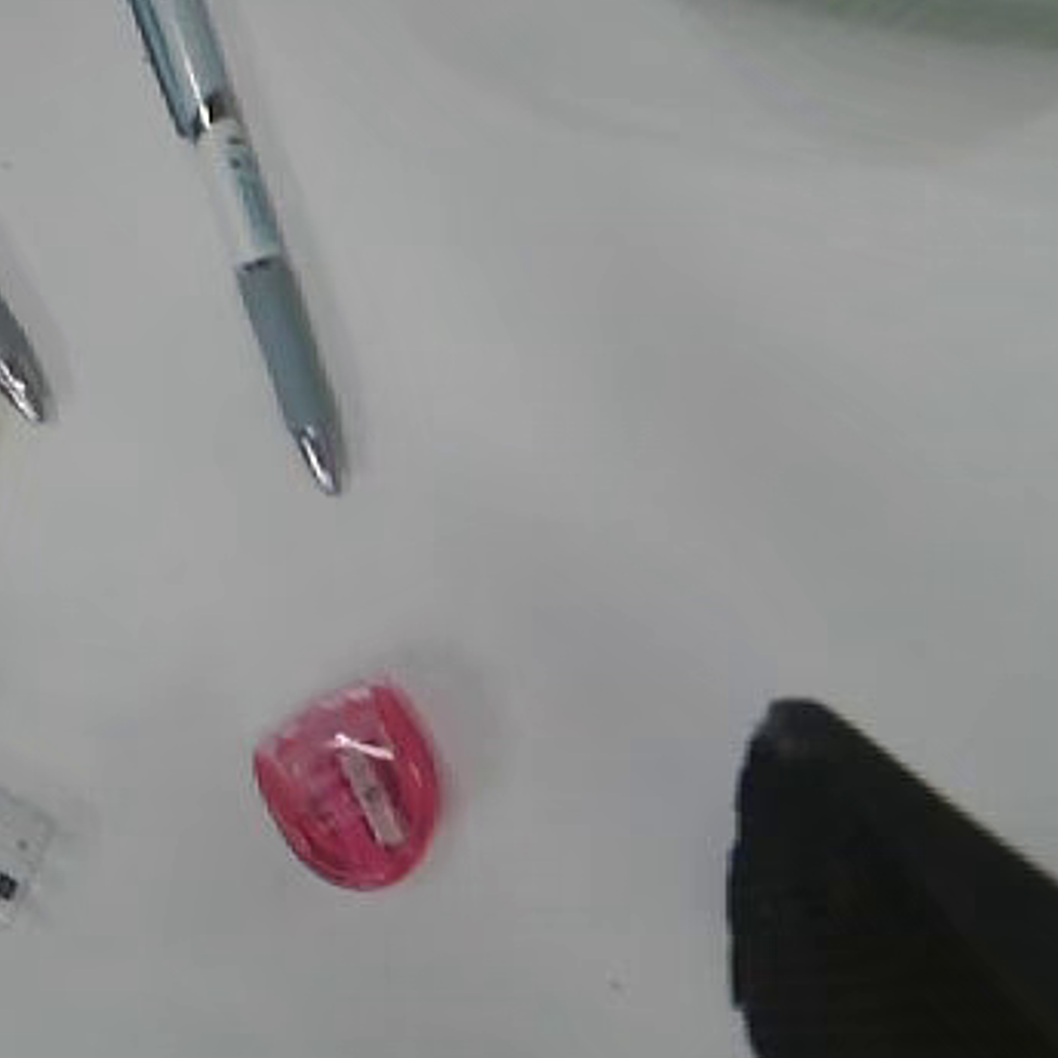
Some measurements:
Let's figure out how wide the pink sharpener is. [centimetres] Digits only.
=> 3.8
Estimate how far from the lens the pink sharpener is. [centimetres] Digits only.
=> 33.9
